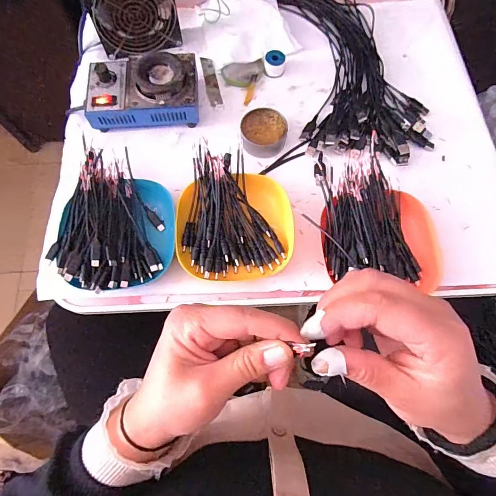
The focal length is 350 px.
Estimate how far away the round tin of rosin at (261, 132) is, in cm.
48.3
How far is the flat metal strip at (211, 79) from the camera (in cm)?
53.3
